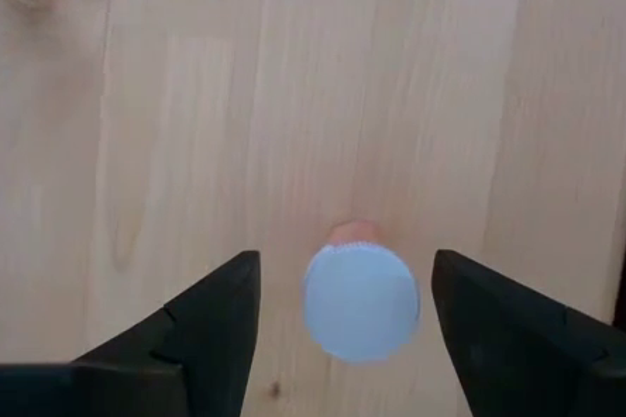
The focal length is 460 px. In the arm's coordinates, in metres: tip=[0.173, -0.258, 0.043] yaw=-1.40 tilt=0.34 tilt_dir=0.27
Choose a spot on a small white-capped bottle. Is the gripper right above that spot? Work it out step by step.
Small white-capped bottle: pixel (361, 300)
Where the gripper would land: (344, 275)
Gap right in the image ~ 0.003 m
Gap up in the image ~ -0.004 m
Image right, in the arm's axes = (cos(yaw), sin(yaw)) = (cos(-1.40), sin(-1.40)) = (0.170, -0.985)
Image up, in the arm's axes = (-sin(yaw), cos(yaw)) = (0.985, 0.170)
Move = gap right * image right + gap up * image up = 0.003 * (0.170, -0.985) + (-0.004) * (0.985, 0.170) = (-0.003, -0.004) m
Target = tip + move = (0.173, -0.258) + (-0.003, -0.004) = (0.170, -0.262) m
Length of the move = sqrt((-0.003)**2 + (-0.004)**2) = 0.005 m
Lined up (within 0.02 m)? 0.005 < 0.02, so yes
